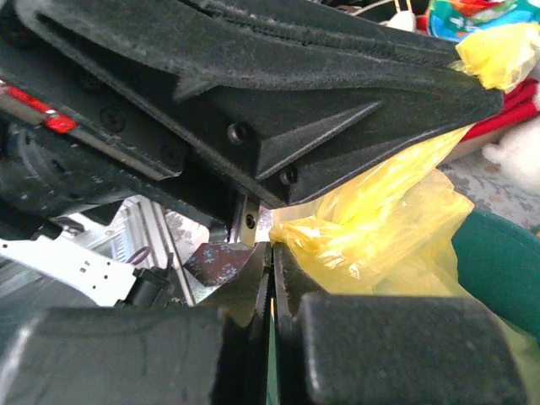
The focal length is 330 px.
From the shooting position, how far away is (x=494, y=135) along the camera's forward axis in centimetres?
54.2

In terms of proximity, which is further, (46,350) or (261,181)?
(261,181)

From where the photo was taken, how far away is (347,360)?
0.031 metres

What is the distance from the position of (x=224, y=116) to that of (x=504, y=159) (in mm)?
620

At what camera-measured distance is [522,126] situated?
528mm

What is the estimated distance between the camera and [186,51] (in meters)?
0.069

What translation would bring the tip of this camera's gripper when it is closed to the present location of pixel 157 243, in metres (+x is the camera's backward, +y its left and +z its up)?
(-0.548, 0.243, -0.059)

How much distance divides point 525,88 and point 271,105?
0.611 meters

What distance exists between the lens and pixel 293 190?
0.410 ft

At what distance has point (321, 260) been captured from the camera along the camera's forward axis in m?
0.144

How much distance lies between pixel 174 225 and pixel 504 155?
25.43 inches

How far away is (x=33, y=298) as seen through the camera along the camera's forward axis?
0.689 meters

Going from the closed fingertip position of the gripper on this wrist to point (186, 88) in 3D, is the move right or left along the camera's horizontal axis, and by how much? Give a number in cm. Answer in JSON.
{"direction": "left", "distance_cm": 2.2}

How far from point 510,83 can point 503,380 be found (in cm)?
8.0

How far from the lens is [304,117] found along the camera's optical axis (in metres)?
0.100

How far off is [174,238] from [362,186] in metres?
0.615

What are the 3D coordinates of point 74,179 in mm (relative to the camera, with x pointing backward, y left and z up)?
(-127, 77, 11)

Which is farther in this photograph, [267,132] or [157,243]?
[157,243]

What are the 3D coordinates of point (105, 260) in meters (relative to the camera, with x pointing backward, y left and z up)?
(-0.436, 0.223, -0.071)

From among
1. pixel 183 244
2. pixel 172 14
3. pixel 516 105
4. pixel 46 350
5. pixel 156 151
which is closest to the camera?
pixel 46 350

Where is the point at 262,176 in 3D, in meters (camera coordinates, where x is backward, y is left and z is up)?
(-0.112, 0.003, 0.010)

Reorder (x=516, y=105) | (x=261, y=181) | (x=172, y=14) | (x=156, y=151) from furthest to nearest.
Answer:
1. (x=516, y=105)
2. (x=261, y=181)
3. (x=156, y=151)
4. (x=172, y=14)

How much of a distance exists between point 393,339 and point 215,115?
0.083m

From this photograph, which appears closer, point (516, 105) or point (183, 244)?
point (516, 105)

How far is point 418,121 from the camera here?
9.6 centimetres

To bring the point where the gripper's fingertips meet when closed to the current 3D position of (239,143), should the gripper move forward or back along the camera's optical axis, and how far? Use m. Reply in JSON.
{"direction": "back", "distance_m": 0.044}

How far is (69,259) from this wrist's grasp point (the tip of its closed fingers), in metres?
0.368
